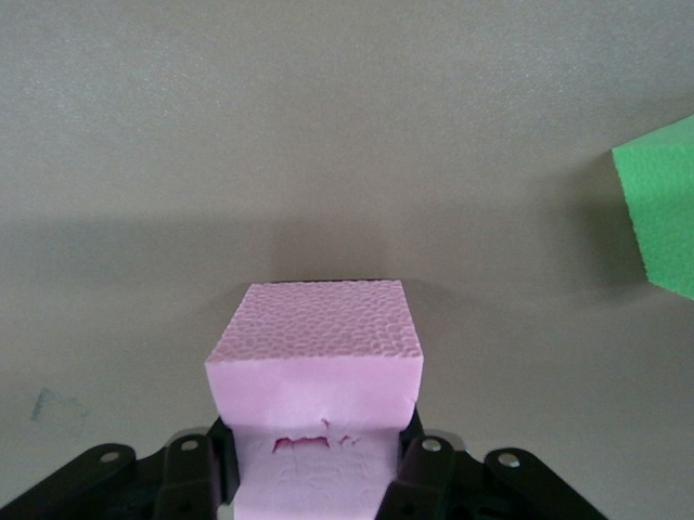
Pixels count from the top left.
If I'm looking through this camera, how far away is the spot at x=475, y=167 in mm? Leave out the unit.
166
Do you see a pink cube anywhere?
yes
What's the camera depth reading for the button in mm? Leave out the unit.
can't see any button
